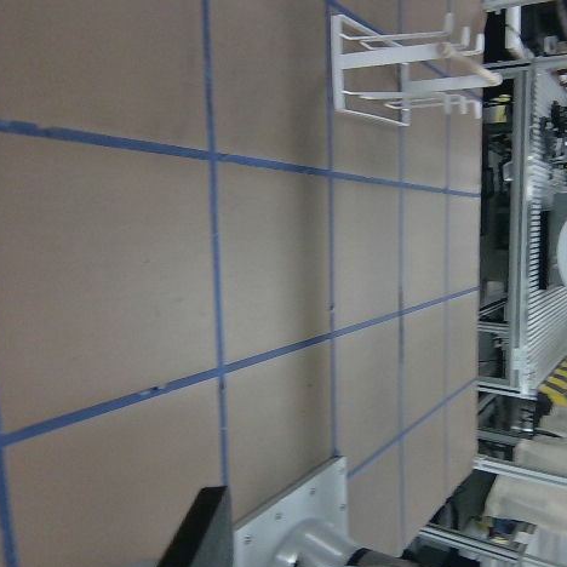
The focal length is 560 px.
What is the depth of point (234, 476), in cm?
67.8
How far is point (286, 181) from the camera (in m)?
0.725
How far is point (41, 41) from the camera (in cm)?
43.8
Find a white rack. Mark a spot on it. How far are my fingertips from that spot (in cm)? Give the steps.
Where the fingertips would meet: pixel (400, 494), depth ~ 16.0 cm
White rack: pixel (411, 97), depth ~ 100.2 cm
Ahead = object depth - fingertip depth = 100.2 - 16.0 = 84.2 cm
Right of the fingertips ~ 8.4 cm
Down from the fingertips ~ -40.6 cm
Total distance = sqrt(ahead**2 + right**2 + down**2) = sqrt(84.2**2 + 8.4**2 + (-40.6)**2) = 93.9 cm
